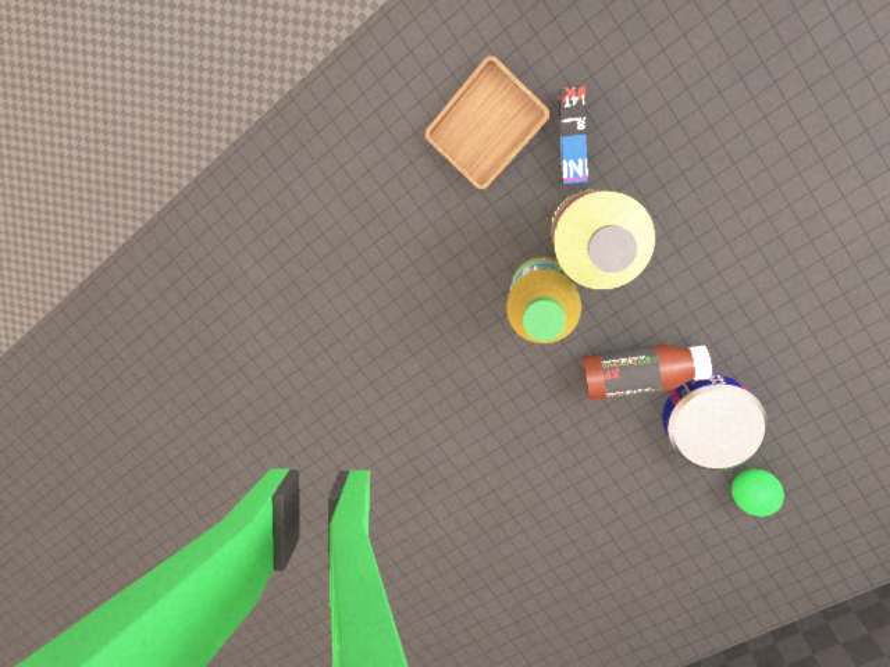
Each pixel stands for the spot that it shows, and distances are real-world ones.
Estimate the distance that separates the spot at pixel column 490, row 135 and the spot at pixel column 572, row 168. About 0.081 m
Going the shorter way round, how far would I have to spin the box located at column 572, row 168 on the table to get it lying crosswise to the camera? About 84 deg
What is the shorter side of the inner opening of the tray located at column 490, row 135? About 0.066 m
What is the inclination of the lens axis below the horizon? About 72 deg
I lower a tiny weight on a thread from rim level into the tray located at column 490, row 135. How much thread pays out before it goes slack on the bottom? About 0.014 m
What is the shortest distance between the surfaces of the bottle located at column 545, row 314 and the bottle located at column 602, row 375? About 0.045 m
